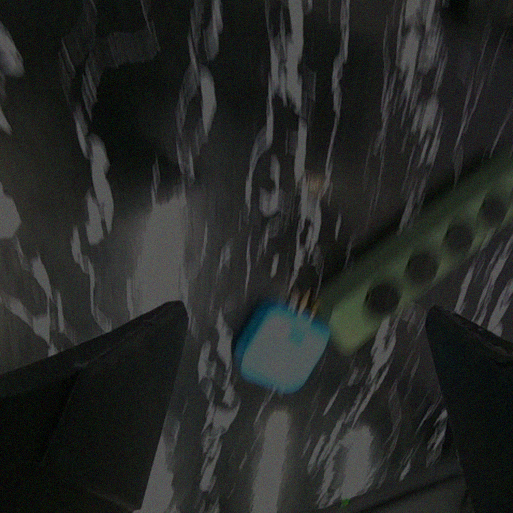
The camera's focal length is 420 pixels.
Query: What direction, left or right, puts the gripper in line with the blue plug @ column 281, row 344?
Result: Left
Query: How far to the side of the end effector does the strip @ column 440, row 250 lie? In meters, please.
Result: Right: 0.109 metres
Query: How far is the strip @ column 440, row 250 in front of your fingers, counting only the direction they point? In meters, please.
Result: 0.153 metres
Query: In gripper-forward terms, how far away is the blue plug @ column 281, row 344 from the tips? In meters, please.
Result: 0.074 metres
